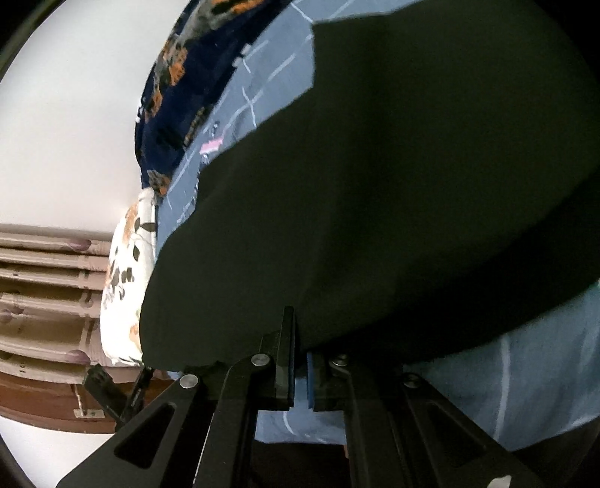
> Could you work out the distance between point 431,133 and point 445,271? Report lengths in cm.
I get 6.1 centimeters.
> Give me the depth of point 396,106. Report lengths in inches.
Looks like 3.5 inches.
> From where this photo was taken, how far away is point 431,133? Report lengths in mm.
The camera is 80 millimeters from point 431,133.
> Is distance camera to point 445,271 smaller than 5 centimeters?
No.
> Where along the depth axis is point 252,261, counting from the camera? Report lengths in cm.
16.8 centimeters, roughly.
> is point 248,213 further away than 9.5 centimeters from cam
Yes.
